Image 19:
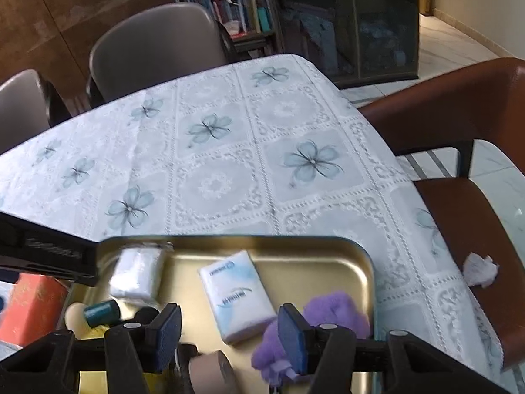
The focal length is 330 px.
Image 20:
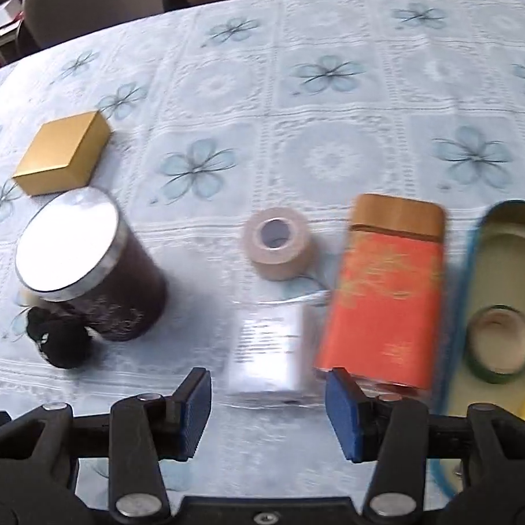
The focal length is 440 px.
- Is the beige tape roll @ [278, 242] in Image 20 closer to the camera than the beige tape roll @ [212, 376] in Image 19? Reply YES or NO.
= NO
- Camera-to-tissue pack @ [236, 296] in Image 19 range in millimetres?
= 280
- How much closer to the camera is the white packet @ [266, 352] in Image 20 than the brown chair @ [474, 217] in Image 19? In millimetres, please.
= 344
